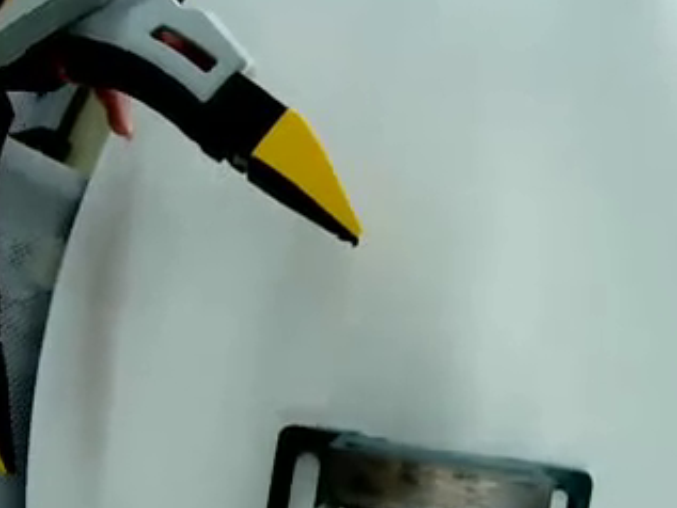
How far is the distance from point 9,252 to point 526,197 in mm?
309

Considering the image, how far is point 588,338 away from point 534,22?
213 millimetres

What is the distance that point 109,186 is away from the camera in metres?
0.261

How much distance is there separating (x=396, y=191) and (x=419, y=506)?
0.146 metres

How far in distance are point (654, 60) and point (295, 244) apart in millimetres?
265

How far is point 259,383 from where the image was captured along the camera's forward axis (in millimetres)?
197

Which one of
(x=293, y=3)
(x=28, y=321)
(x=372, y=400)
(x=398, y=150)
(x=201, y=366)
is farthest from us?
(x=293, y=3)

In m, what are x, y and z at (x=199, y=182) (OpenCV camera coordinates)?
(-0.078, -0.042, 0.246)

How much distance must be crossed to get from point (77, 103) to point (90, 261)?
152.4 cm

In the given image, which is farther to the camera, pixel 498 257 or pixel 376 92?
pixel 376 92

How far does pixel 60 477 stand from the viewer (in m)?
0.198

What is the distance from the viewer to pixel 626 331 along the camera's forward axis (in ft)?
0.577

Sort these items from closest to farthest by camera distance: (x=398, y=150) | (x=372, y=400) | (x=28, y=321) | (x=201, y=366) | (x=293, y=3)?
1. (x=372, y=400)
2. (x=201, y=366)
3. (x=398, y=150)
4. (x=28, y=321)
5. (x=293, y=3)

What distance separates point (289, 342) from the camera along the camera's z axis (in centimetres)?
20.2

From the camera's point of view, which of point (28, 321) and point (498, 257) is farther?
point (28, 321)

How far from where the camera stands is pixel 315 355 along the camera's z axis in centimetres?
19.7

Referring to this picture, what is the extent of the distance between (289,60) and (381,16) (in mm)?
68

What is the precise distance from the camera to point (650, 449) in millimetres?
153

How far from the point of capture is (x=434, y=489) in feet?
0.424

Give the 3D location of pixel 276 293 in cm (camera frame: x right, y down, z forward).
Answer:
(-2.9, 1.8, 21.2)

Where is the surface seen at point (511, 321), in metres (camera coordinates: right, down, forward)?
(0.076, 0.028, 0.188)

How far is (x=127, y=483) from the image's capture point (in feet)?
0.625

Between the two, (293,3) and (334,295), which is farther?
(293,3)
